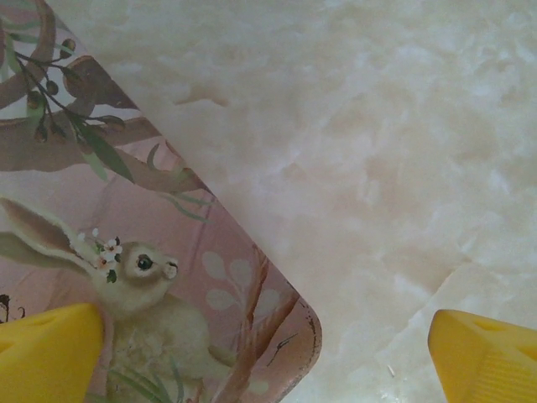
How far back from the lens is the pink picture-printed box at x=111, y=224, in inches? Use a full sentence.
From the viewpoint of this photo, the pink picture-printed box is 3.7 inches away.
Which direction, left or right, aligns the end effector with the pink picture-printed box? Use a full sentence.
The side of the gripper that the pink picture-printed box is on is the left.
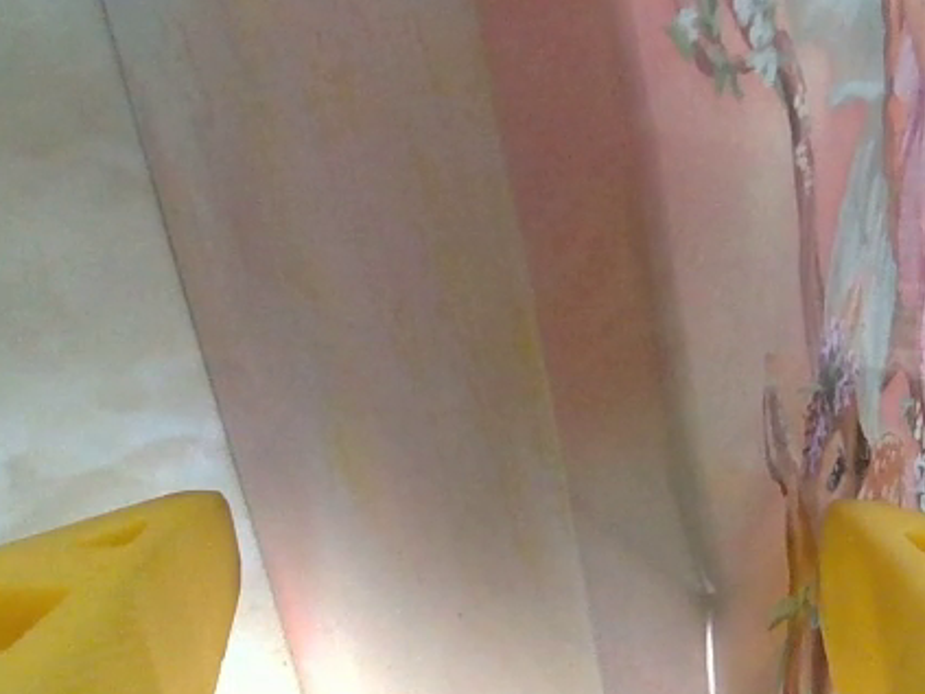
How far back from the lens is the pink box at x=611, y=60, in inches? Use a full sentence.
From the viewpoint of this photo, the pink box at x=611, y=60 is 2.4 inches away.
